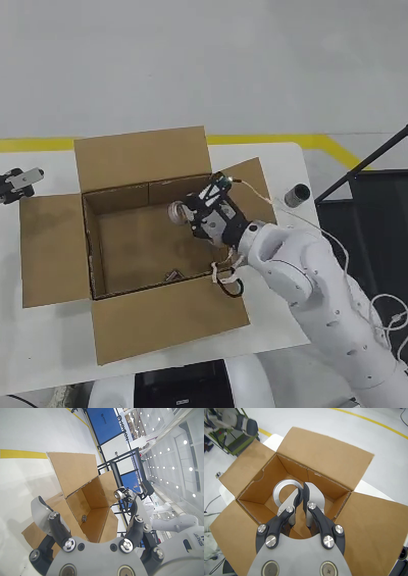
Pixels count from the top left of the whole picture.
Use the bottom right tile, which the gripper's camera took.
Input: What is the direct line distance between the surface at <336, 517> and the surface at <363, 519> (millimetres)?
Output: I get 65 mm.
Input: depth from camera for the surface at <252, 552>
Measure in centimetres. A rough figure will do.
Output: Somewhere near 19 cm.
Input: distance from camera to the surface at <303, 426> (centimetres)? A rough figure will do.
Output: 150 cm from the camera.
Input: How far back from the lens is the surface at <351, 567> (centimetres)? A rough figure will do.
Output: The surface at <351, 567> sits about 12 cm away.
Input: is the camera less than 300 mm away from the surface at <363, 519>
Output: yes
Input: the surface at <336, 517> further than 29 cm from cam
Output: no
